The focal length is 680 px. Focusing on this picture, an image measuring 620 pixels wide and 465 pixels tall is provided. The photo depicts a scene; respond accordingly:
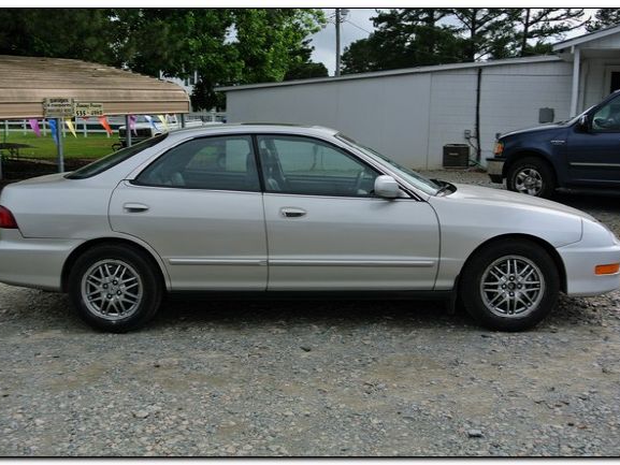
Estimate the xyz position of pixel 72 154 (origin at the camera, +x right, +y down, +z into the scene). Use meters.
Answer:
(-8.00, -2.64, 22.88)

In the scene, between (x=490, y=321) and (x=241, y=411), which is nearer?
(x=241, y=411)

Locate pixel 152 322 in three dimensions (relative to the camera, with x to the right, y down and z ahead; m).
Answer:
(-1.20, 0.68, 5.15)

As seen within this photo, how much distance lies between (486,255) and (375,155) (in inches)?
43.4

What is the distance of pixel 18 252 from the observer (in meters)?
4.80

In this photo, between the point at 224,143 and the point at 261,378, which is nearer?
the point at 261,378

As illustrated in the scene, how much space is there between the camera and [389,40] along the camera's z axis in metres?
44.5

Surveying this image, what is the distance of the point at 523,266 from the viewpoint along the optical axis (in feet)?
15.8

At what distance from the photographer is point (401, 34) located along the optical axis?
145 feet

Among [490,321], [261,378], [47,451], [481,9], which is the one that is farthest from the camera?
[481,9]

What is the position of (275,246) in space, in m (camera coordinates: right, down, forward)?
(-0.24, 0.10, 4.78)

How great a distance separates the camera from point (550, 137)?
9.78 meters

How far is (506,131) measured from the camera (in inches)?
630

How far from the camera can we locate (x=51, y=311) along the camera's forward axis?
548 centimetres

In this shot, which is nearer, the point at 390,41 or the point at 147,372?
the point at 147,372

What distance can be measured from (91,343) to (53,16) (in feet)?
28.8

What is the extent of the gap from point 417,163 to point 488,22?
2679 centimetres

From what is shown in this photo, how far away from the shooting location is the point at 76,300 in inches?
191

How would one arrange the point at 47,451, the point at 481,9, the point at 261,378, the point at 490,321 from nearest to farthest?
the point at 47,451 < the point at 261,378 < the point at 490,321 < the point at 481,9

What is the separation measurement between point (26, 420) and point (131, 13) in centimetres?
1373

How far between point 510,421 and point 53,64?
460 inches

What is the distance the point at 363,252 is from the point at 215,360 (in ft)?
4.12

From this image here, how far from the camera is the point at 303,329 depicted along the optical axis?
5.00m
